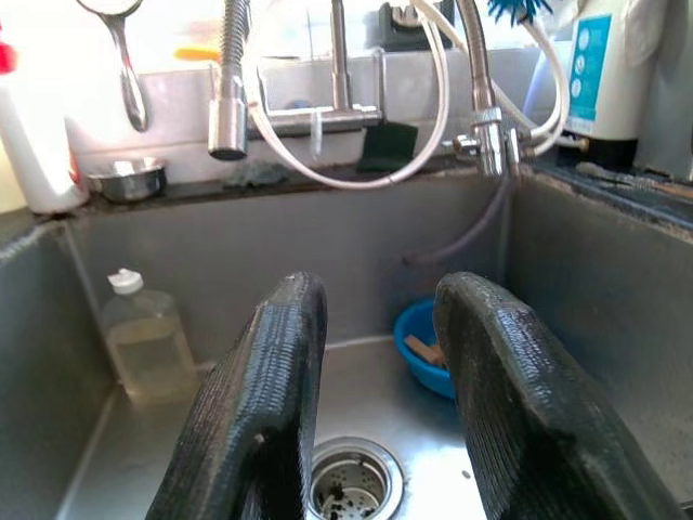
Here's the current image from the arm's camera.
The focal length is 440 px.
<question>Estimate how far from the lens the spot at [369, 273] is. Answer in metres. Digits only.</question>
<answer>0.546</answer>
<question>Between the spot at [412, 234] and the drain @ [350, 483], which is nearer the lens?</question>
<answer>drain @ [350, 483]</answer>
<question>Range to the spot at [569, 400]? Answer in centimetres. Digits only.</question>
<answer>5.7</answer>
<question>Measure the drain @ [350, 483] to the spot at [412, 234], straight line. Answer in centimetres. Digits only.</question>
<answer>28.8</answer>
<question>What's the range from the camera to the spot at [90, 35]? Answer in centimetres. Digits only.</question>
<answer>46.1</answer>
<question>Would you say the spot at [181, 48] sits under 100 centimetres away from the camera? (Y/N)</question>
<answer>Y</answer>
